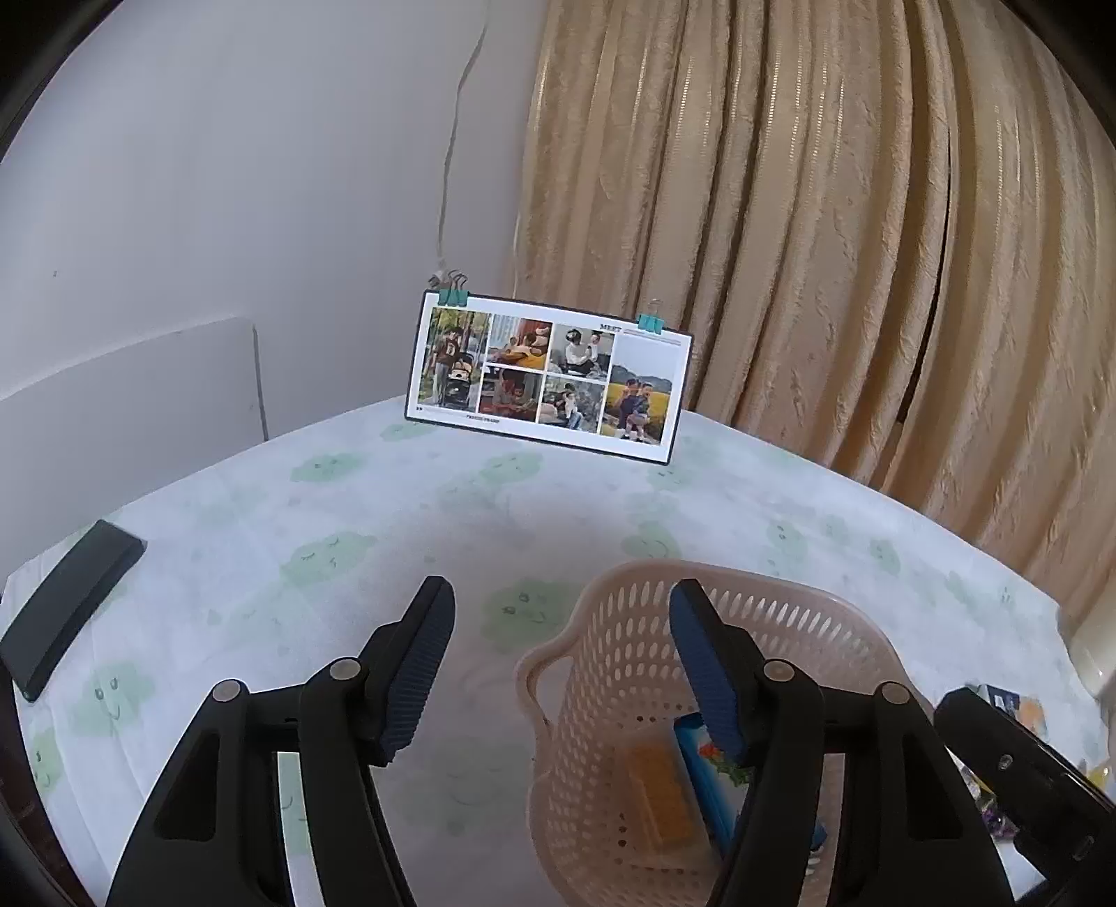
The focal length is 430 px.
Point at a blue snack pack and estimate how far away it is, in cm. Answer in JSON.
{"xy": [698, 768], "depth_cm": 14.9}
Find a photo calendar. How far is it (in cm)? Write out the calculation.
Location: (552, 377)
Edge pixels: (536, 440), (558, 309)
Apparent size = sqrt((558 - 536)^2 + (440 - 309)^2) = 133 px
True size: about 13.9 cm
Distance from the camera = focal length * true size / apparent size = 430 * 13.9 / 133 = 44.9 cm
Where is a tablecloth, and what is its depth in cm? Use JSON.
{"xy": [391, 516], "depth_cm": 30.3}
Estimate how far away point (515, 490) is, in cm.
36.1
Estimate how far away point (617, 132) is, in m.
0.788
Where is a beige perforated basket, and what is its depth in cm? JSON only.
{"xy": [628, 670], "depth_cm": 20.1}
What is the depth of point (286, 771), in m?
0.127
